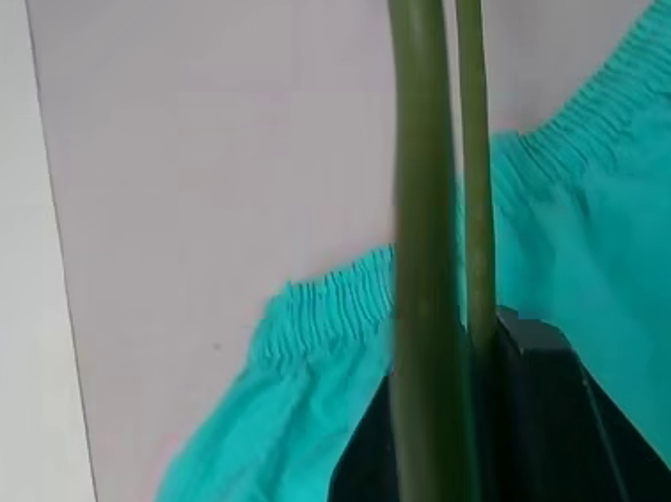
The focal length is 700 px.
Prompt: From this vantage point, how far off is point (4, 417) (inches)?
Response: 13.0

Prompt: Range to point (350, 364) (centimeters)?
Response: 20.9

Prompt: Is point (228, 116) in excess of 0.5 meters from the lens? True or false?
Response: False.

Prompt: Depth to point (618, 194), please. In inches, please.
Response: 7.1

